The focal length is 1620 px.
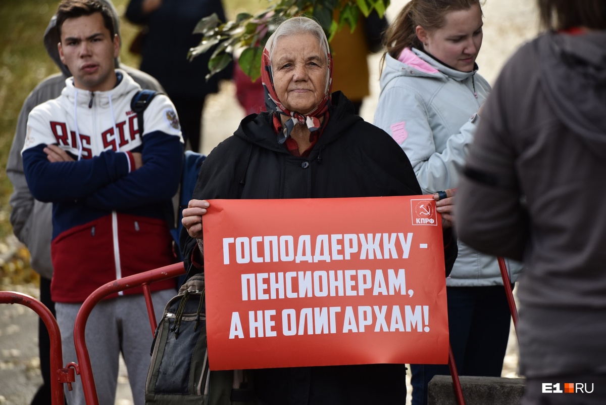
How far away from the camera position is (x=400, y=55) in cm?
769

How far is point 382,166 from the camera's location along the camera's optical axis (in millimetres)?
6078

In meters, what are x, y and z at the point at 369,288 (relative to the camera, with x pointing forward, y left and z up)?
(5.84, -0.24, -0.31)

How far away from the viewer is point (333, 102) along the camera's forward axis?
642 cm

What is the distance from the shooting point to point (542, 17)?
3811mm

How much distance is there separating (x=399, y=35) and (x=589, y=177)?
14.3 ft

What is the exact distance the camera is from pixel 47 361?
30.5 feet

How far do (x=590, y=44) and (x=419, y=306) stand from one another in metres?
2.44

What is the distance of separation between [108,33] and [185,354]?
3.24 m

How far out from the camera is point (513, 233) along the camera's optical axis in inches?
156

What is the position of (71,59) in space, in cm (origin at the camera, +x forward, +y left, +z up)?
(834, 119, 73)

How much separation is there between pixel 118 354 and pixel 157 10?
715cm

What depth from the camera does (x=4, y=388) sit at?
466 inches

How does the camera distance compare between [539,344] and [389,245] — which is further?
[389,245]

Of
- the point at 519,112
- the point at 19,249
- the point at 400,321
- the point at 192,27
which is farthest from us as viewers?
the point at 19,249

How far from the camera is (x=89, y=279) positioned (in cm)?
789

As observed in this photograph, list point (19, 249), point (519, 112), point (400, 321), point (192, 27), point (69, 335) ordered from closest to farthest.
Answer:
point (519, 112) < point (400, 321) < point (69, 335) < point (192, 27) < point (19, 249)

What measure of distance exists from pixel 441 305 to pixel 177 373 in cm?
99

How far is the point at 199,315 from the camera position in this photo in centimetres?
590

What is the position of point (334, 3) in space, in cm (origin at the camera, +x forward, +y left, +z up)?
(886, -17, 109)

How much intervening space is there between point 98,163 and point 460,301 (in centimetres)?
187

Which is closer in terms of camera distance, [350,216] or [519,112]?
[519,112]

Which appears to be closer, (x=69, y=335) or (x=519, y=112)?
(x=519, y=112)
